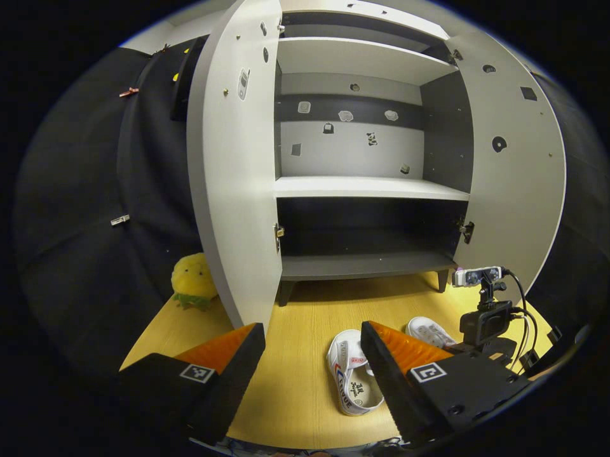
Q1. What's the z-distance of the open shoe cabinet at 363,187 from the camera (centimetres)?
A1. Approx. 39 cm.

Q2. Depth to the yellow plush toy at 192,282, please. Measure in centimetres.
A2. Approx. 45 cm.

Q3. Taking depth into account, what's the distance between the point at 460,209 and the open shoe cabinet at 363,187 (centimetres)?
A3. Approx. 28 cm.

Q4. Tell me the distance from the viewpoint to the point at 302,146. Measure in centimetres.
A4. Approx. 61 cm.

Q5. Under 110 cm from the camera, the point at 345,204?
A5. Yes.

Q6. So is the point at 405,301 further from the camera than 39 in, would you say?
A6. No.

